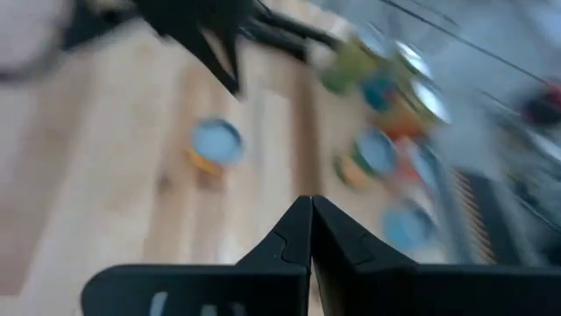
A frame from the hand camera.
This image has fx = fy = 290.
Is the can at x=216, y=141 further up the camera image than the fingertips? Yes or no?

Yes.

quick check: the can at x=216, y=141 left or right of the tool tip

For the can at x=216, y=141, it's left.

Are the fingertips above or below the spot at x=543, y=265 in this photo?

In the photo, the fingertips are above the spot at x=543, y=265.

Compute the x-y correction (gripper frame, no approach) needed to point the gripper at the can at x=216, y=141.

It's 10.2 centimeters to the left and 5.6 centimeters down in the gripper's frame.

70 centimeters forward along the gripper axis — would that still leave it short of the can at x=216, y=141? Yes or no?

No.

